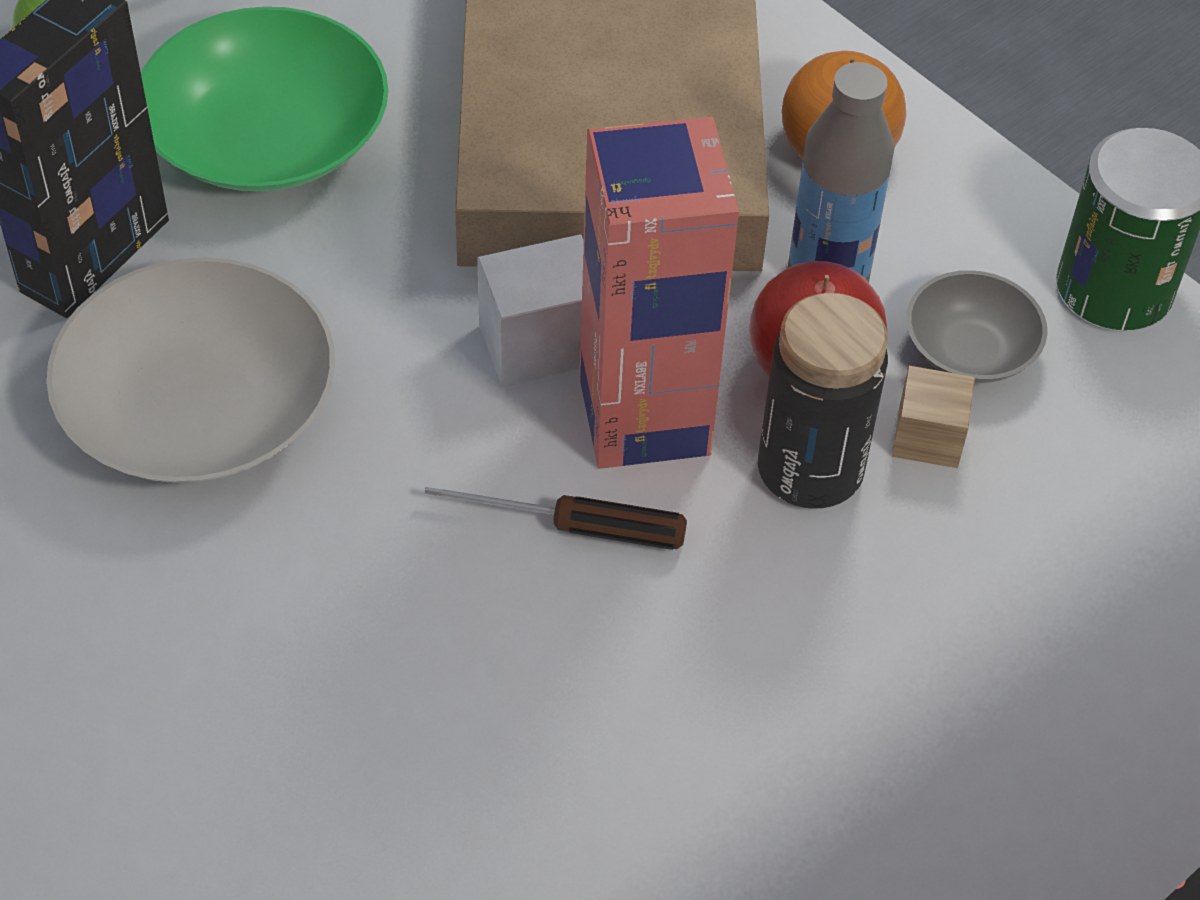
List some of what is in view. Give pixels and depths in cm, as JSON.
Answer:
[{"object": "bowl", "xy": [976, 325], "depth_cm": 136.6}, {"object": "box", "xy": [74, 151], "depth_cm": 127.9}]

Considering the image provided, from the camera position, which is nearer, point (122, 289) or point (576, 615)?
point (576, 615)

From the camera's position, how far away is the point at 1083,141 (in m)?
2.431

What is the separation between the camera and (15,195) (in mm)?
1279

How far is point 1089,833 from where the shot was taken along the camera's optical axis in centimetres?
116.7

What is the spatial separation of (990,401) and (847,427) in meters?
0.155

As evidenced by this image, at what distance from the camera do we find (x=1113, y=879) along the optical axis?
1.151 metres

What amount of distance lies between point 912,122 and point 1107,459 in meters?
0.292

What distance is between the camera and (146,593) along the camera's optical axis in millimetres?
1239

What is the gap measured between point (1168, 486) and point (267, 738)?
1.779ft

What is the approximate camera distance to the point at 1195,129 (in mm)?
2446

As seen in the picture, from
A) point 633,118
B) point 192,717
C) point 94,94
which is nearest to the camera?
point 192,717

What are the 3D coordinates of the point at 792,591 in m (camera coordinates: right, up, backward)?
(0.109, -0.080, -1.252)

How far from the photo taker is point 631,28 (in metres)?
1.445

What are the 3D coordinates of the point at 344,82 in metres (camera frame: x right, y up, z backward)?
(-0.169, 0.243, -1.461)

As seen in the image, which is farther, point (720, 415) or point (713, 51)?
point (713, 51)

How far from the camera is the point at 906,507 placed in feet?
4.226

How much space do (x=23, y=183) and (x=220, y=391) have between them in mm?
166
